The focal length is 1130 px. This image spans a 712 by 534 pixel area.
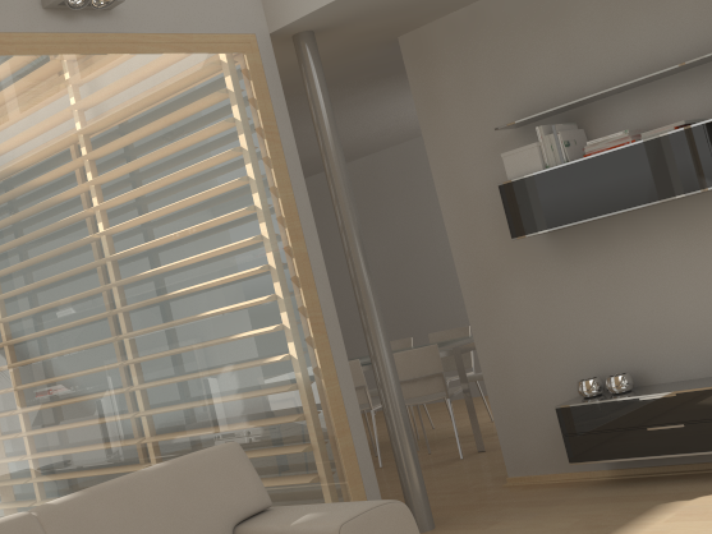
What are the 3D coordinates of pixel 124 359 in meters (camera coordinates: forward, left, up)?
(4.88, 1.00, -0.40)

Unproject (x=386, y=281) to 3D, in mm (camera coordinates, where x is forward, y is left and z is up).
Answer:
(12167, -326, -153)

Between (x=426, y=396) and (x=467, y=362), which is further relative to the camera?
(x=467, y=362)

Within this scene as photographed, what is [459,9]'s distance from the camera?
6382mm

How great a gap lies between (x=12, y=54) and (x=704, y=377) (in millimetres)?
3644

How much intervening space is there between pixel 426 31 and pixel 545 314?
1.77m

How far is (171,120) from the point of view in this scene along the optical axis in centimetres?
531

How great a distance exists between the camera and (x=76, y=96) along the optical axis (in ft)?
16.2

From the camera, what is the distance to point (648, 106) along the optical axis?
224 inches

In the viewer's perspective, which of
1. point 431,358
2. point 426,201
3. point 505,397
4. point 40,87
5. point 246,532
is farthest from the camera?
point 426,201

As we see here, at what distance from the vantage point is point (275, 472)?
536 centimetres

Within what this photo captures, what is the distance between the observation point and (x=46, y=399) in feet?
15.0

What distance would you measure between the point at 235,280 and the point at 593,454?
204cm

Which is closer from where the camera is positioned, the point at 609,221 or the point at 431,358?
the point at 609,221

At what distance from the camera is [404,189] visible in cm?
1181

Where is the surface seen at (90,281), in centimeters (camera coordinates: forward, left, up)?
(483, 114, -6)

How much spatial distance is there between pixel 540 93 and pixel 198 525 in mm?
3242

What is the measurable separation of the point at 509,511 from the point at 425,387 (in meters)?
2.17

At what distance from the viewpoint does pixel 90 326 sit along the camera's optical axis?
4789 millimetres

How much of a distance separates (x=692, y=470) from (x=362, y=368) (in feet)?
11.2

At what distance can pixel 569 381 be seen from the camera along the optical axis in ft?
20.5

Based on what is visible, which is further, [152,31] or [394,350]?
[394,350]

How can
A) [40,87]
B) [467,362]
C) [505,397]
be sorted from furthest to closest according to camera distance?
[467,362]
[505,397]
[40,87]
